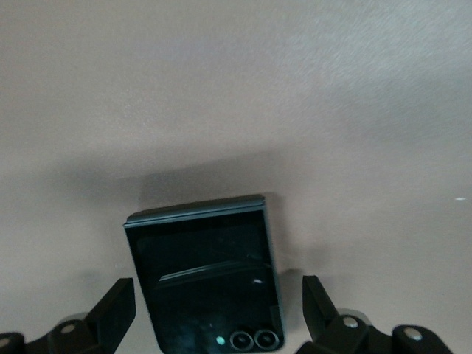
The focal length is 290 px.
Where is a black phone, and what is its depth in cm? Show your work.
Pixel: (202, 254)
Edges: (142, 291), (274, 270)
Apparent span = sqrt((274 - 142)^2 + (291 - 270)^2) = 134 px
Physical span ≈ 6.6 cm
Depth = focal length * physical span / apparent span = 290 * 6.6 / 134 = 14.3 cm
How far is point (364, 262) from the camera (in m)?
0.149
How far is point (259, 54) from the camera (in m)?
0.135
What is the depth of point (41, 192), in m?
0.161
